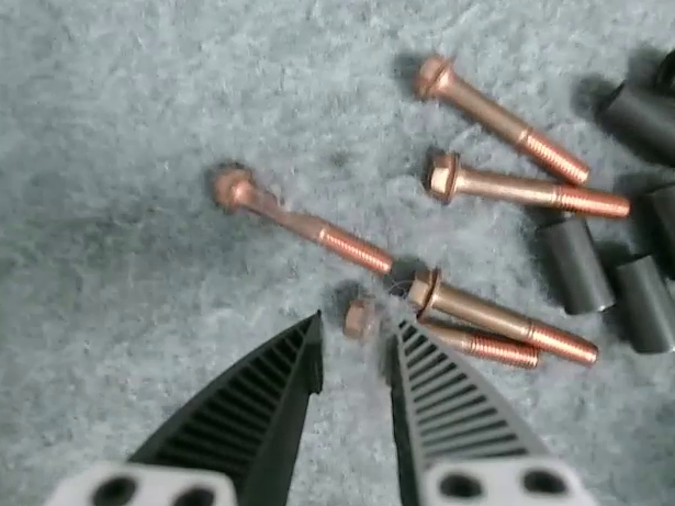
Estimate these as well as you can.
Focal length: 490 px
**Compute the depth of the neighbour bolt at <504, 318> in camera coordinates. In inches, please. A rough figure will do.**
7 in.

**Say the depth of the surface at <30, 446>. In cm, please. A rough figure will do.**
21 cm.

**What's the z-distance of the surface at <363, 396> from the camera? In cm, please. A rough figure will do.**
19 cm.

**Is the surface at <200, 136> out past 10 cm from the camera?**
Yes.

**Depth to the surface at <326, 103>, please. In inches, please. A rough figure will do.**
8 in.

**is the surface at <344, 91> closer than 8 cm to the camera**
No.

